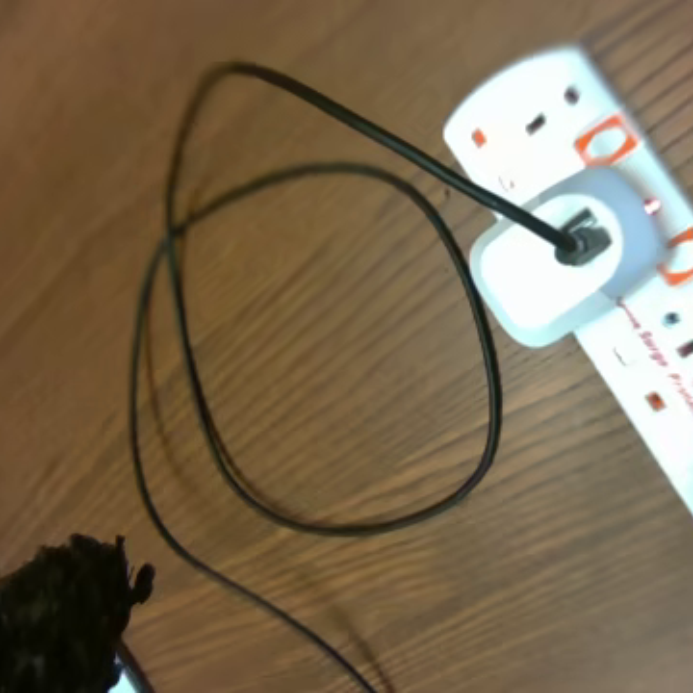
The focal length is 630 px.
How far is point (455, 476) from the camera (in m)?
0.315
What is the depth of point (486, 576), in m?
0.315
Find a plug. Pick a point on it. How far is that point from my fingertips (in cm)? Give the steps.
Where the fingertips would meet: pixel (433, 572), depth ≈ 9.5 cm
Plug: pixel (549, 287), depth ≈ 22.7 cm
Ahead = object depth − fingertip depth = 22.7 − 9.5 = 13.2 cm
Right of the fingertips ≈ 4.2 cm
Down from the fingertips ≈ -5.5 cm
Straight-line distance = √(ahead² + right² + down²) = √(13.2² + 4.2² + (-5.5)²) = 14.9 cm
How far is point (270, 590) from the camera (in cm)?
37.0
